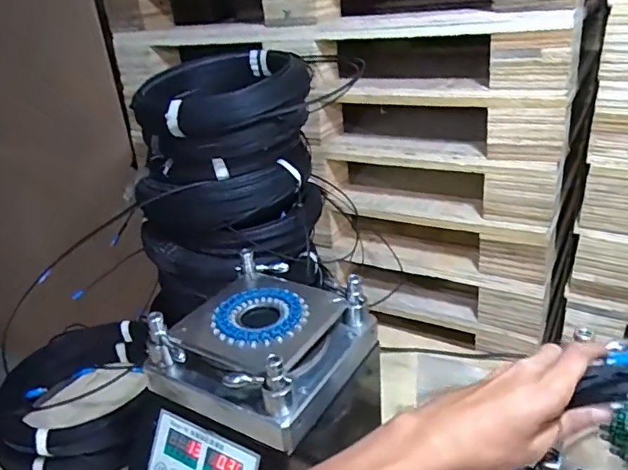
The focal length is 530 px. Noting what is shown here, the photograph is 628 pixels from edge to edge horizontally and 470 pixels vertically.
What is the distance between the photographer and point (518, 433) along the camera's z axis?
0.38m

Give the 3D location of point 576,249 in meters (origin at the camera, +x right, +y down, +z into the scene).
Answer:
(0.451, 0.025, 0.918)

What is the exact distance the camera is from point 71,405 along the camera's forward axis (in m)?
0.91

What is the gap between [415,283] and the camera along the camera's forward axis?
114.7 cm

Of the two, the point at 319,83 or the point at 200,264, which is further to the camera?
the point at 319,83

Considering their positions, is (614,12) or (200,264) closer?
(614,12)

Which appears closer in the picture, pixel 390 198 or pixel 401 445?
pixel 401 445

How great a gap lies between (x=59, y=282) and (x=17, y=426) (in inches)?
22.25

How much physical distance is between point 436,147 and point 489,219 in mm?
171

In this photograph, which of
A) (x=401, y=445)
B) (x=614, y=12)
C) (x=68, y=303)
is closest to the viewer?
(x=401, y=445)

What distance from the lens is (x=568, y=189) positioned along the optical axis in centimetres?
104.1

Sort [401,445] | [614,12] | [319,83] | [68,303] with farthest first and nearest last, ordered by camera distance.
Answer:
[68,303] → [319,83] → [614,12] → [401,445]

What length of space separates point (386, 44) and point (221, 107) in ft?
1.31

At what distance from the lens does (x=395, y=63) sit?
42.72 inches

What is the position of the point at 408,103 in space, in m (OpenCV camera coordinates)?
(0.172, -0.240, 0.974)

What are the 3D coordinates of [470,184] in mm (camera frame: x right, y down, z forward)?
(294, -96, 1005)

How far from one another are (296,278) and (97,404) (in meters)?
0.42

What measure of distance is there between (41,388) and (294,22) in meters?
0.81

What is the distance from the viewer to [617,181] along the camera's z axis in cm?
84.0

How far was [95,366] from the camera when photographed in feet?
3.31

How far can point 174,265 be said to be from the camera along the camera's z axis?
3.089 ft

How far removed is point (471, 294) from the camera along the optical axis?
109.9 centimetres

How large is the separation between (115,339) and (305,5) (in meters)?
0.73
